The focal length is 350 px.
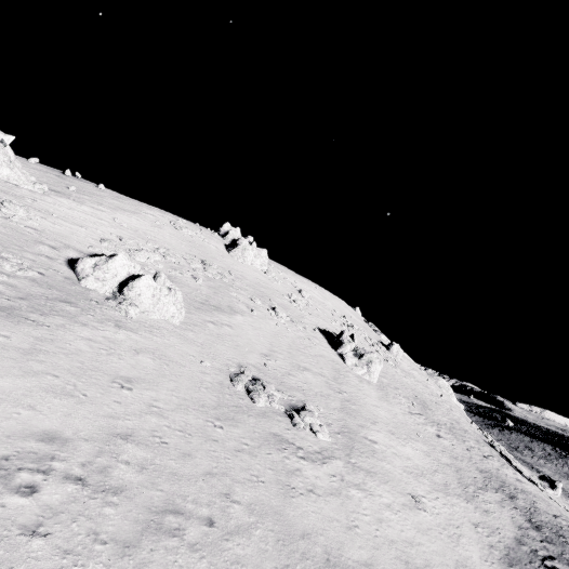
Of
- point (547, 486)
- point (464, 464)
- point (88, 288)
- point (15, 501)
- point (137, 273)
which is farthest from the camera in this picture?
point (547, 486)

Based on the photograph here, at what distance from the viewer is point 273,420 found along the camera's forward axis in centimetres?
1924

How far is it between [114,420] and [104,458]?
192cm

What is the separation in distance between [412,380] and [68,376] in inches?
1979

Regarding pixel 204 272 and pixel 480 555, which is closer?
pixel 480 555

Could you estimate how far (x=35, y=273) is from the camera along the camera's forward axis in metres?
19.9

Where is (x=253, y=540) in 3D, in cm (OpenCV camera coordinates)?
(-98, 832, 1150)

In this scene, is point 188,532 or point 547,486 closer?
point 188,532

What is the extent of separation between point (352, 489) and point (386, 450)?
24.6 ft

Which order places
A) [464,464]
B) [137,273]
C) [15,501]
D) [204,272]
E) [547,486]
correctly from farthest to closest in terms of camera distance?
[547,486] > [204,272] > [464,464] > [137,273] > [15,501]

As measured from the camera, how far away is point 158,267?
31.1 meters

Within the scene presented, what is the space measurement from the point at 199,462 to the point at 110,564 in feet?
15.9

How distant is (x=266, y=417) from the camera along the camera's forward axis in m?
19.2

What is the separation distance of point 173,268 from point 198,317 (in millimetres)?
8531

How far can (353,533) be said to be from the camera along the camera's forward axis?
14416mm

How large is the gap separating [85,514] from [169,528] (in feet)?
7.61

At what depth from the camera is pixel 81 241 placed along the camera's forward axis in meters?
27.8

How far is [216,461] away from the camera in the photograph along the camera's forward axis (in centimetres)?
1400

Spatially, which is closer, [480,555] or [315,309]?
[480,555]

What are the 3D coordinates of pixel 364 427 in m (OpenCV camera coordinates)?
(5.84, 10.44, 25.21)

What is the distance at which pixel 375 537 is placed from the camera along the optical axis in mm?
14984

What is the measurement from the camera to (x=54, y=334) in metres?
16.0

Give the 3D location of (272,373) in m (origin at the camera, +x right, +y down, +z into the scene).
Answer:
(-0.83, 6.35, 24.86)
